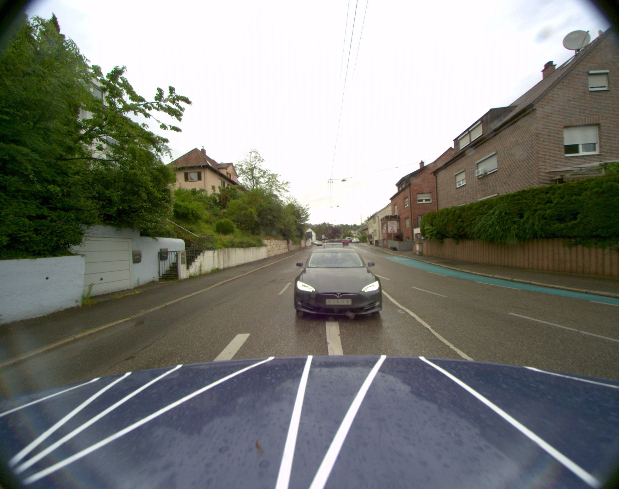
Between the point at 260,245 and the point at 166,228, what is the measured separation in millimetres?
12090

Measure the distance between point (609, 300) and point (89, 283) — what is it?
54.4 ft

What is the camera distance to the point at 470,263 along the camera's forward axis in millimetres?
14186

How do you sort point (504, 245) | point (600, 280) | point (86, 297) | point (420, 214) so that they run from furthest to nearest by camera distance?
point (420, 214) → point (504, 245) → point (600, 280) → point (86, 297)

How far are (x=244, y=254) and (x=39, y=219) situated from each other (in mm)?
13102

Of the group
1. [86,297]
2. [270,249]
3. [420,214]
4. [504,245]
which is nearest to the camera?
[86,297]

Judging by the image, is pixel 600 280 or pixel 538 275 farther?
pixel 538 275

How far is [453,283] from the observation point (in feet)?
29.3

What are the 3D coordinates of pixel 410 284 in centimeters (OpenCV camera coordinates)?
(405, 151, 880)

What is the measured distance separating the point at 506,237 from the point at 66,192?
1796 cm

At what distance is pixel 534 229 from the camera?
33.4 feet

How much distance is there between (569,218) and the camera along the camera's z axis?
364 inches

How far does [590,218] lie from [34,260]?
725 inches

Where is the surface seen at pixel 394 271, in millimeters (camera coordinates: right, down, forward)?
(4822, 1402, 12551)

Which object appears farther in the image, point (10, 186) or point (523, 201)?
point (523, 201)

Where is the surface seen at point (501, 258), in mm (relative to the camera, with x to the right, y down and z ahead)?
(10633, 656, 12094)

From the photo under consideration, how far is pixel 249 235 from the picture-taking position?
2339 centimetres

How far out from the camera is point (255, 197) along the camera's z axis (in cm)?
2331

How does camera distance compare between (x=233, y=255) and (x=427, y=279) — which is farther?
(x=233, y=255)

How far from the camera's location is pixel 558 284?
822 centimetres

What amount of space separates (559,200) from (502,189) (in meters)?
5.39

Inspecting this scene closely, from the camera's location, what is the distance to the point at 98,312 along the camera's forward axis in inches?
245

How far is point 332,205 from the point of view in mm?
42623
